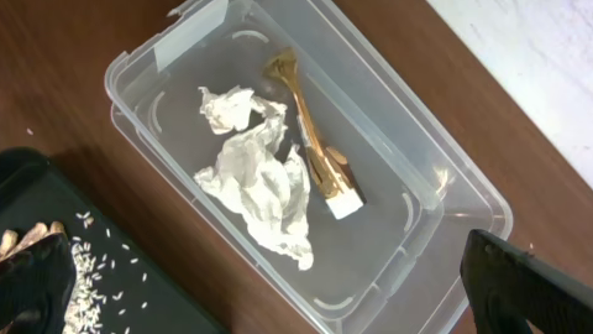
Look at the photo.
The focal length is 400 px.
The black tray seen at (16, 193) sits 32.3 centimetres from the gripper's fingertips.
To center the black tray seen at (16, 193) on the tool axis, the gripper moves 21.5 centimetres to the left and 13.6 centimetres down.
